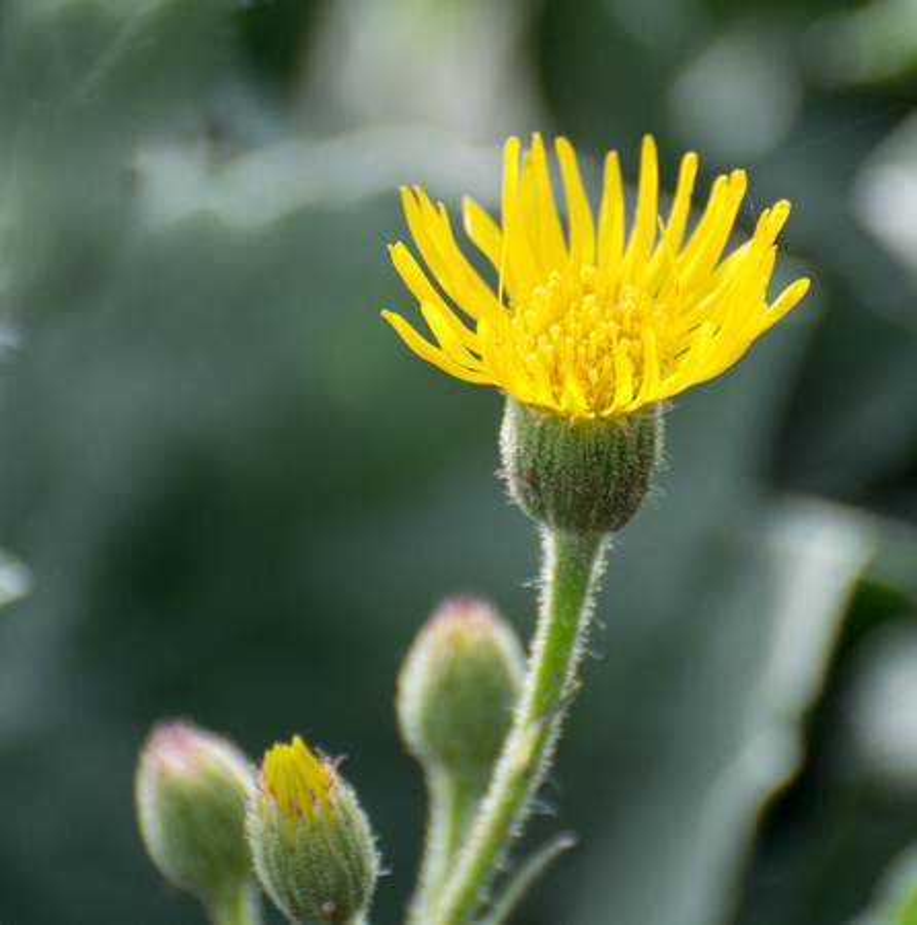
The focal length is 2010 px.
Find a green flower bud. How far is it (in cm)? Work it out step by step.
Position in the image: (196, 812)
Edges: (173, 722), (221, 907)
Apparent size = sqrt((221 - 173)**2 + (907 - 722)**2) = 191 px
True size ~ 1.0 cm
Distance = focal length * true size / apparent size = 2010 * 1.0 / 191 = 10.5 cm
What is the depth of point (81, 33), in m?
0.146
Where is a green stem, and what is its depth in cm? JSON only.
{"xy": [441, 837], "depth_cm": 11.1}
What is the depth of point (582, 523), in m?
0.096
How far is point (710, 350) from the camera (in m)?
0.088
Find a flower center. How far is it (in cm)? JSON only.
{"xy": [589, 338], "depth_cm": 9.9}
